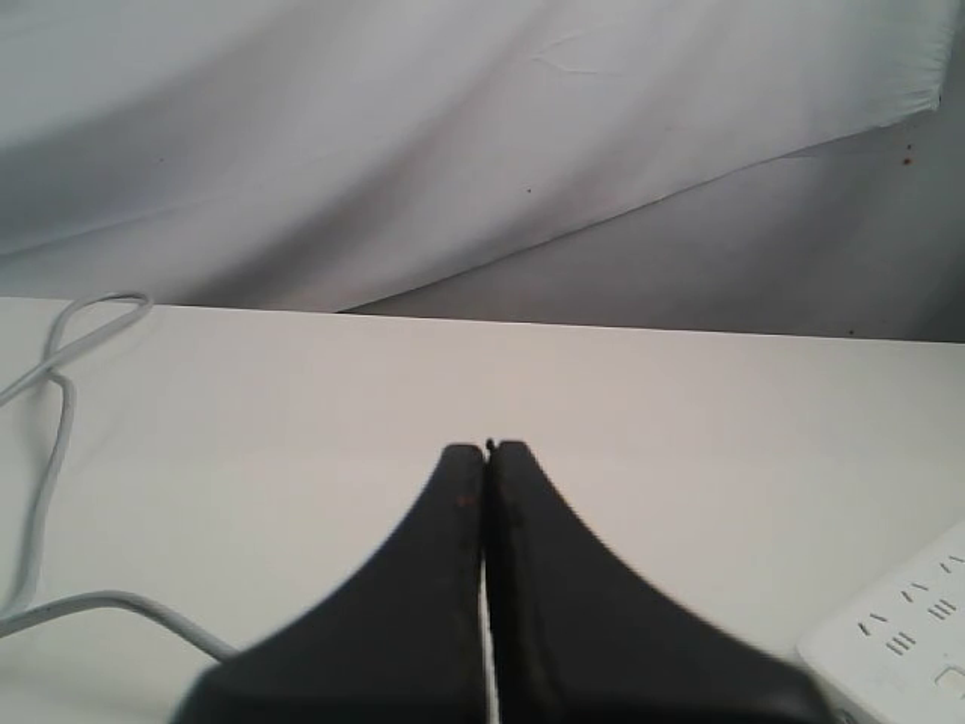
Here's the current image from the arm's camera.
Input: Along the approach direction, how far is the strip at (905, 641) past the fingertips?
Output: Around 18.0 centimetres
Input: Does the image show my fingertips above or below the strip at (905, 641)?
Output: Above
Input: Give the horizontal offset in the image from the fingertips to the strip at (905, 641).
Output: 20.0 centimetres right
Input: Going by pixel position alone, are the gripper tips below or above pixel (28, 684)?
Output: Above
